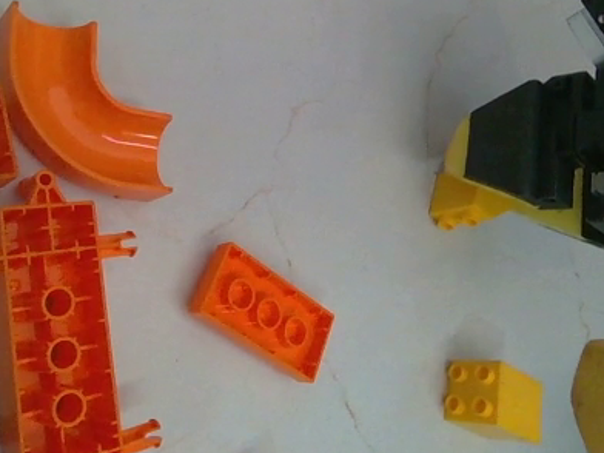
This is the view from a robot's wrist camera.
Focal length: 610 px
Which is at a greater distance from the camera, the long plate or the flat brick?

the flat brick

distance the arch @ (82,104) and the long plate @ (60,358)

~8.9 cm

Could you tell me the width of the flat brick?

Somewhere near 3.3 cm.

